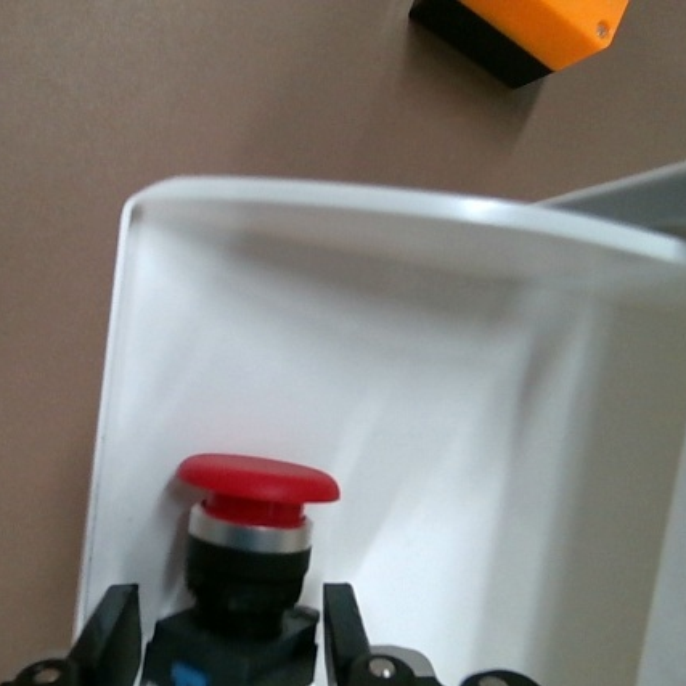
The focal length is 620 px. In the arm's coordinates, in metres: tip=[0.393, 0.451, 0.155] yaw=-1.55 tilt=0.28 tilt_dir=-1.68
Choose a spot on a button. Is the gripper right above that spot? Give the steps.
Button: pixel (243, 563)
Going straight down, the gripper lands at: (229, 614)
Offset right in the image ≈ -0.001 m
Offset up in the image ≈ 0.023 m
Image right, in the arm's axes = (cos(yaw), sin(yaw)) = (cos(-1.55), sin(-1.55)) = (0.021, -1.000)
Image up, in the arm's axes = (-sin(yaw), cos(yaw)) = (1.000, 0.021)
Move = offset right × image right + offset up × image up = -0.001 × (0.021, -1.000) + 0.023 × (1.000, 0.021) = (0.023, 0.001) m
Target = tip + move = (0.393, 0.451) + (0.023, 0.001) = (0.416, 0.452) m
Length of the move = √(0.023² + 0.001²) = 0.023 m
Lined up (within 0.02 m)? 0.023 ≥ 0.02, so no
